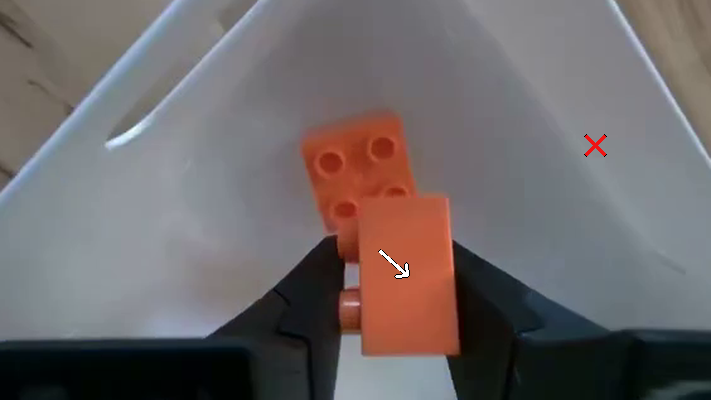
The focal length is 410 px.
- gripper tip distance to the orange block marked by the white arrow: 1.1in.
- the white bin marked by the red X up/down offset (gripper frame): 0.6in up.
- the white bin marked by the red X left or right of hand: Right.
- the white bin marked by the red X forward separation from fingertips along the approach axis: 2.2in.
